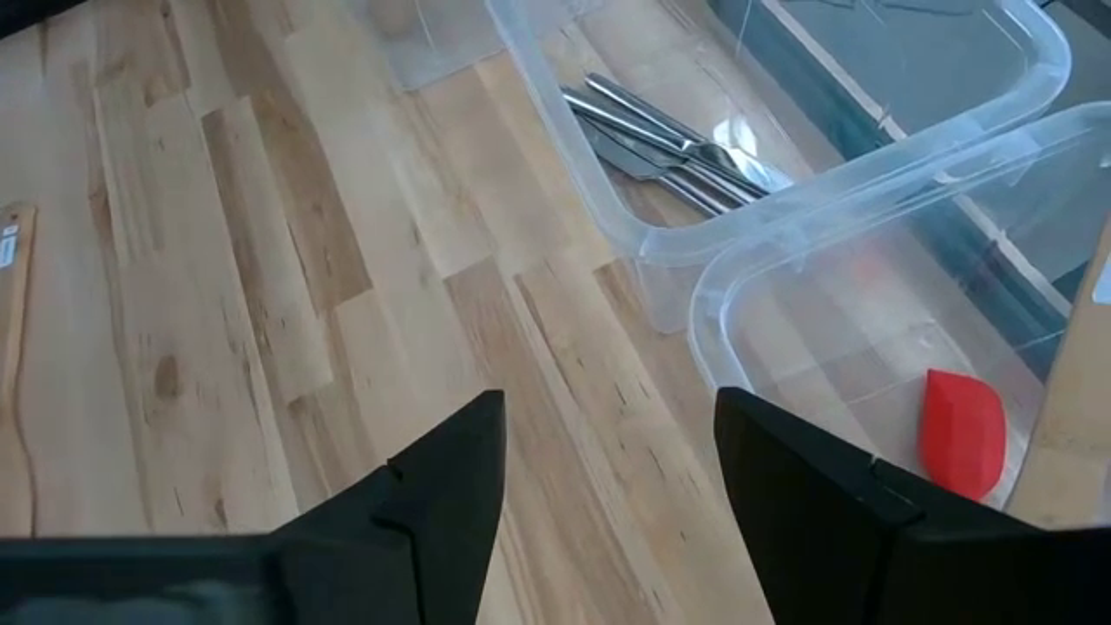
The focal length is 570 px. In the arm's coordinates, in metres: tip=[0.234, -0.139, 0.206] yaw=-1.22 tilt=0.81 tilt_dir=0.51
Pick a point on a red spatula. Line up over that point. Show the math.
Red spatula: pixel (962, 431)
Spot straight below the gripper: (648, 515)
Error right in the picture ≈ 0.163 m
Error up in the picture ≈ 0.038 m
Picture right, in the arm's axes = (cos(yaw), sin(yaw)) = (cos(-1.22), sin(-1.22)) = (0.344, -0.939)
Picture up, in the arm's axes = (-sin(yaw), cos(yaw)) = (0.939, 0.344)
Move = error right · picture right + error up · picture up = 0.163 · (0.344, -0.939) + 0.038 · (0.939, 0.344) = (0.092, -0.140) m
Target = tip + move = (0.234, -0.139) + (0.092, -0.140) = (0.326, -0.279) m
Length of the move = √(0.092² + (-0.140)²) = 0.168 m
Lined up before the move (within 0.02 m)? 0.168 ≥ 0.02, so no
